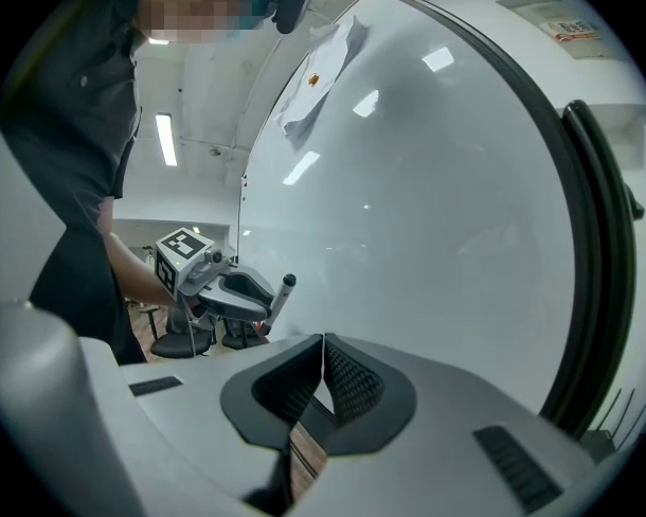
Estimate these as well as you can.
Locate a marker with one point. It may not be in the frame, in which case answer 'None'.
(284, 297)

